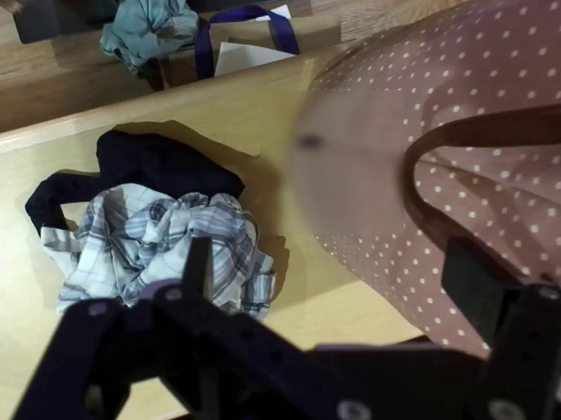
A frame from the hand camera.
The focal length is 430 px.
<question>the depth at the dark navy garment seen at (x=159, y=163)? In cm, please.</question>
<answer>Its depth is about 53.2 cm.</answer>
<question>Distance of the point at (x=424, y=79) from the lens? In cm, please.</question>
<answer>It's 35.5 cm away.</answer>
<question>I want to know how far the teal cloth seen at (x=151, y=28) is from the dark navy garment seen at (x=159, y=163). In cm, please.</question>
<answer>Roughly 39.1 cm.</answer>
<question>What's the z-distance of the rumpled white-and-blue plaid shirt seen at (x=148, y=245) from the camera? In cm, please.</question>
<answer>52.2 cm, roughly.</answer>
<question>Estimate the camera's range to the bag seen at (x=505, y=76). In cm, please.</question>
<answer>I'd estimate 27.5 cm.</answer>
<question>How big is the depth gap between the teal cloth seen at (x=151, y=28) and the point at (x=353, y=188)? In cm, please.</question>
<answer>The teal cloth seen at (x=151, y=28) is 32.9 cm farther back.</answer>
